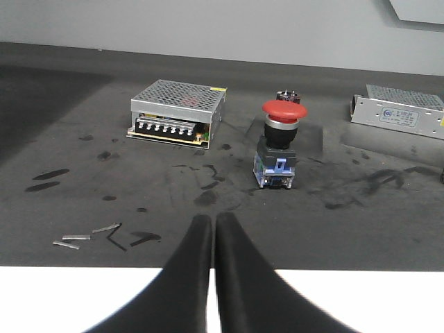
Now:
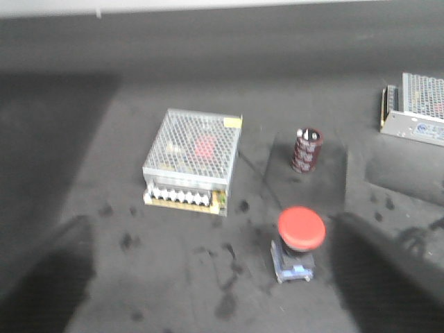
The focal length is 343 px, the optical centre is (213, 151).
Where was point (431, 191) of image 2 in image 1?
[402, 153]
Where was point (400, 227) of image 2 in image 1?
[377, 168]
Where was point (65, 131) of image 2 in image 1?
[54, 96]
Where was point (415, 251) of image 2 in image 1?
[394, 182]
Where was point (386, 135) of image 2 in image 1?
[356, 123]
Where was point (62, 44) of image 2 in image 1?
[61, 58]
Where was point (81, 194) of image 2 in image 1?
[62, 127]
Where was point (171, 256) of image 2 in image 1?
[150, 166]
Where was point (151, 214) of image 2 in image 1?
[133, 143]
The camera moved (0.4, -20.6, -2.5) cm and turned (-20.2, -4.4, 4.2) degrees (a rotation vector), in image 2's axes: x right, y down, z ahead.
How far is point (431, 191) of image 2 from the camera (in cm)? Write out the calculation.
In image 1: (402, 153)
Lens distortion: small
Corrected for the turn = (402, 153) rotated by (20.2, 4.4, -4.2) degrees = (449, 7)
Parallax in y = 7 − 191 = -184 px
Pixels from centre = 7 − 151 = -144 px
Depth = (focal length × move down − pixels from centre × move ahead) ÷ parallax = (343 × (-20.6) − (-144) × (-2.5)) ÷ (-184) = (-7065.8 − 360) ÷ (-184) = -7425.8 ÷ (-184) = 40.4 cm
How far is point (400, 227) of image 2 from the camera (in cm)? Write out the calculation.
In image 1: (377, 168)
Lens distortion: small
Corrected for the turn = (377, 168) rotated by (20.2, 4.4, -4.2) degrees = (417, 27)
Parallax in y = 27 − 227 = -200 px
Pixels from centre = 27 − 151 = -124 px
Depth = (focal length × move down − pixels from centre × move ahead) ÷ parallax = (343 × (-20.6) − (-124) × (-2.5)) ÷ (-200) = (-7065.8 − 310) ÷ (-200) = -7375.8 ÷ (-200) = 36.9 cm
